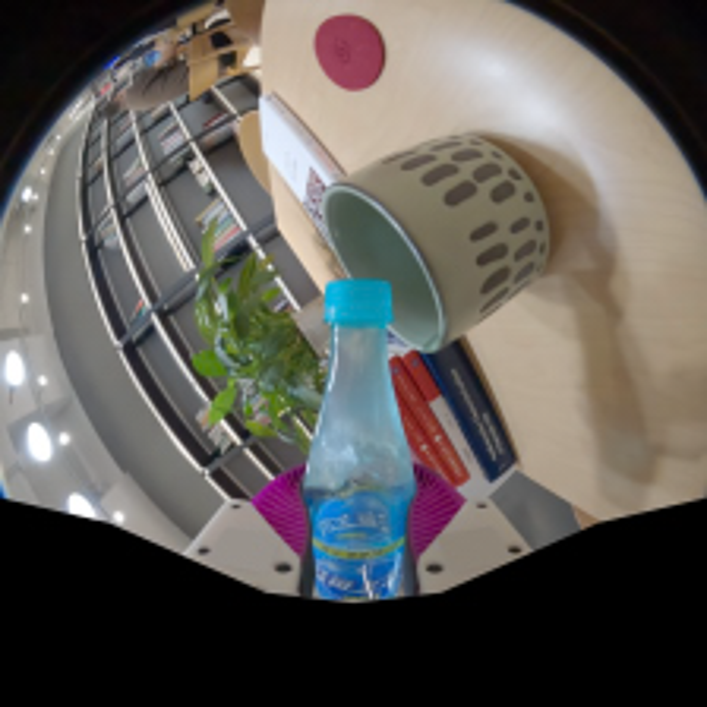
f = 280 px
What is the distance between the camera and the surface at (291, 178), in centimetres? approximately 35.1 cm
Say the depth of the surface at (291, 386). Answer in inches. approximately 16.8 in
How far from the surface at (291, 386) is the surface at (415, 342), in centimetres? approximately 31.7 cm
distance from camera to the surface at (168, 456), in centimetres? approximately 181.3 cm
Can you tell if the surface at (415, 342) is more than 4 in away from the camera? yes
